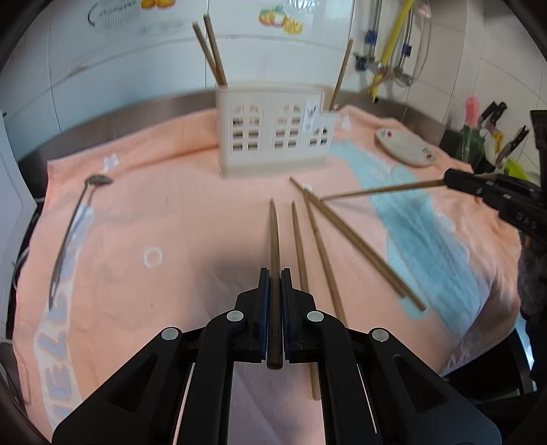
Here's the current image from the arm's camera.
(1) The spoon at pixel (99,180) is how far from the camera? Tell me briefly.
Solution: Approximately 252 mm.
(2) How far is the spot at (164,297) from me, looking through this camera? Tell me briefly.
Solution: Estimated at 178 mm.
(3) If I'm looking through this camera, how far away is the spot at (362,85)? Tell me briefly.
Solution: Depth: 458 mm.
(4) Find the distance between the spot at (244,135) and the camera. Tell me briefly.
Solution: It's about 275 mm away.
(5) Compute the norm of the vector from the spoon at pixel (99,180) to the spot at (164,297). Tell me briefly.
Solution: Roughly 242 mm in a straight line.
